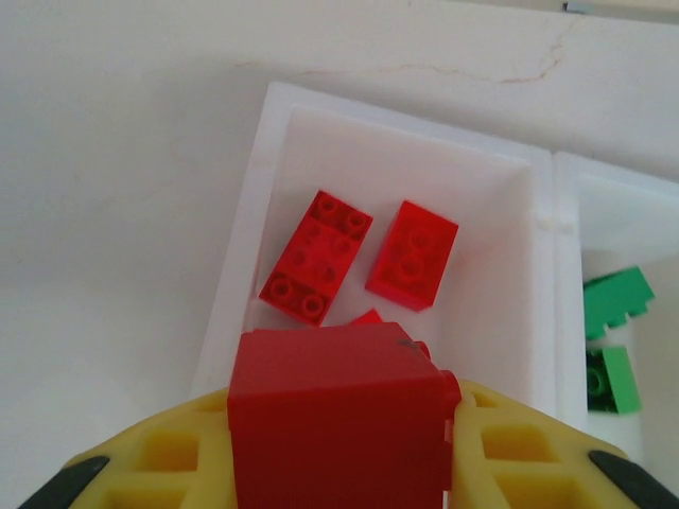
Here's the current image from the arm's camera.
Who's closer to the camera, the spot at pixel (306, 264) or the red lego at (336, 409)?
The red lego at (336, 409).
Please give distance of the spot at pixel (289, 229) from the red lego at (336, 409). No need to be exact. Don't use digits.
One hundred fifty-nine millimetres.
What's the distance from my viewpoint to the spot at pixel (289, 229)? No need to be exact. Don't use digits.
Two hundred twenty-one millimetres.
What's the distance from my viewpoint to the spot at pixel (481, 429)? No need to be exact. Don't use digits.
Seventy millimetres.
